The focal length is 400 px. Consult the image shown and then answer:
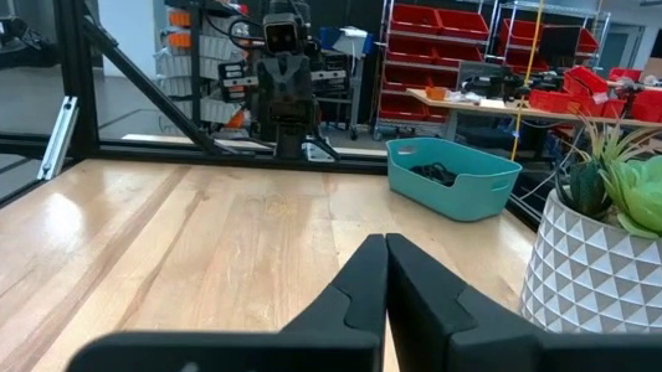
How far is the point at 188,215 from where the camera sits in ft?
1.72

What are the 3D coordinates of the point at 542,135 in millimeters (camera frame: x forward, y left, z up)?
(3597, -1939, 462)

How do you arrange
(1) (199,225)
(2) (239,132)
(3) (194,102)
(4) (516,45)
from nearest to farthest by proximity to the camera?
(1) (199,225), (3) (194,102), (2) (239,132), (4) (516,45)

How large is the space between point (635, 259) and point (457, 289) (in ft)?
0.95

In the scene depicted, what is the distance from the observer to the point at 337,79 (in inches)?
22.46

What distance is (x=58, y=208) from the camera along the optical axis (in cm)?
51.1

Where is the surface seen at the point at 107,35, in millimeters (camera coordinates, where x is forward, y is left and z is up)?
(643, 357, 241)

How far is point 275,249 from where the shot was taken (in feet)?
1.51

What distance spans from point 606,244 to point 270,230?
355 mm

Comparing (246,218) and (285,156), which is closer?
(246,218)

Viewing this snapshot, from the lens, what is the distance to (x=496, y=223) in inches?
22.90

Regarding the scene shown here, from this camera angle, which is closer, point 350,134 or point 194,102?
point 194,102

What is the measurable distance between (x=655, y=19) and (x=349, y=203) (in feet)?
19.94

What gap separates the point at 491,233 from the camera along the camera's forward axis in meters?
0.55

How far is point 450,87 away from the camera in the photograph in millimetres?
4337

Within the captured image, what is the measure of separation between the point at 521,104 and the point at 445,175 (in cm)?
226.7

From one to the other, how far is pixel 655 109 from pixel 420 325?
3.30 m

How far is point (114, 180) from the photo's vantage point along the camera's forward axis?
0.61m

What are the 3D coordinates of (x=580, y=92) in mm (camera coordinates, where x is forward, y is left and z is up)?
(2556, -1641, 617)

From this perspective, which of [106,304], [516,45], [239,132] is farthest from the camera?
[516,45]

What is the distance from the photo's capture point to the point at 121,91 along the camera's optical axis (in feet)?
15.42

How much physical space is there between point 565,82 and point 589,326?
2852mm

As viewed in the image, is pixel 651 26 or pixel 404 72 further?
pixel 651 26
